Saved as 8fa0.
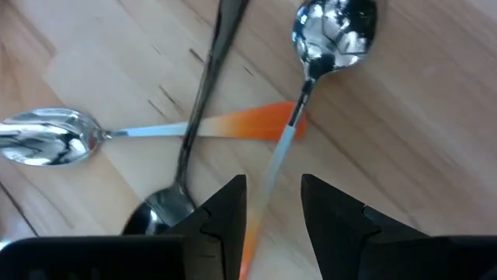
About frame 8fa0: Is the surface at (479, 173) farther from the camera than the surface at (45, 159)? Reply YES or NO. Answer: NO
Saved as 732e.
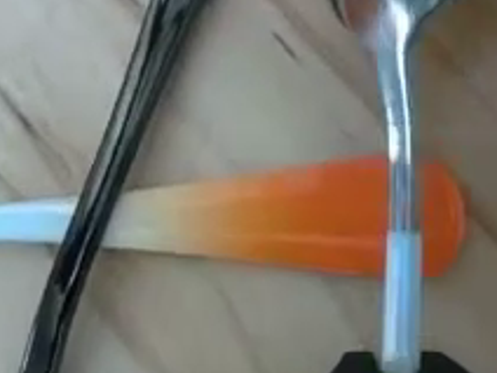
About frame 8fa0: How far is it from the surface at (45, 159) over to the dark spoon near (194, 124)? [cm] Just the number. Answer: 9.1
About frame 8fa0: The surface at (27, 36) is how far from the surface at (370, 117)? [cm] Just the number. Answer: 22.3
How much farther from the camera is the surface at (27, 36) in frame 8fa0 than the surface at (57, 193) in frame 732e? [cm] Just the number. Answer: 5.1
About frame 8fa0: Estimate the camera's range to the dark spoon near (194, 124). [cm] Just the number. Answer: 13.4
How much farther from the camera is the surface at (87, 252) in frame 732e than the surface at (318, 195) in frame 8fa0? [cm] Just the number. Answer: 3.1
